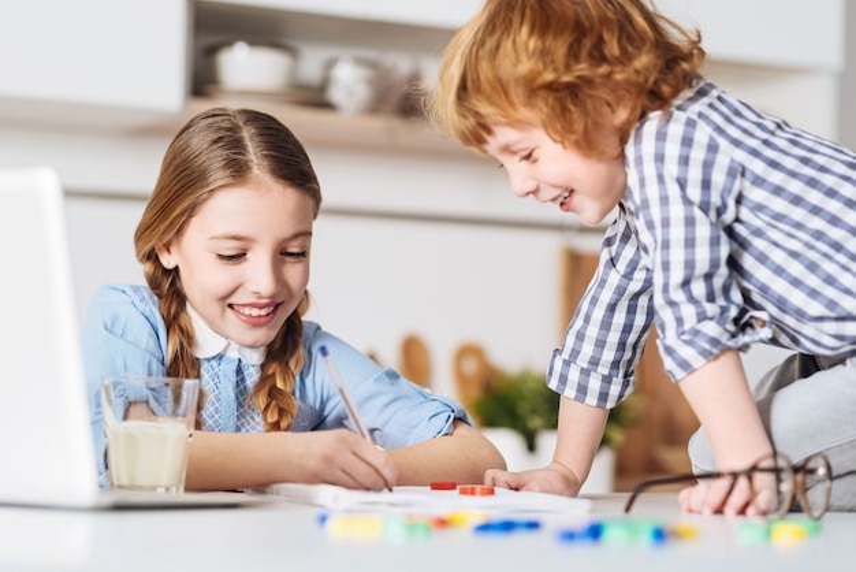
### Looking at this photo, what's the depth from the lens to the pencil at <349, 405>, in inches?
60.4 inches

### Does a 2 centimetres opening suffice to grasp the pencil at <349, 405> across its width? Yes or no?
Yes

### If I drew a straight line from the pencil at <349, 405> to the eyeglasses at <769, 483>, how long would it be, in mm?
328 millimetres

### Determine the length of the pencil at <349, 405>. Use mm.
125 millimetres

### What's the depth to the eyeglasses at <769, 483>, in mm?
1444 millimetres

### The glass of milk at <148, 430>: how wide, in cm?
8.4 centimetres

